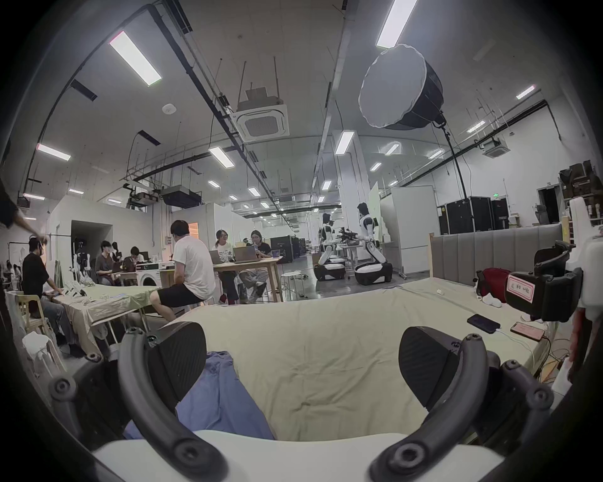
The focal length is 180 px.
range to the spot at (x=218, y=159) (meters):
4.14
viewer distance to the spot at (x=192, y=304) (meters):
1.48
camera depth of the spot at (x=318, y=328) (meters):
0.80
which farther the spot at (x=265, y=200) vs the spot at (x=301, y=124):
spot at (x=265, y=200)
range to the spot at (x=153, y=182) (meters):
5.42
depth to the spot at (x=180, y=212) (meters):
6.77
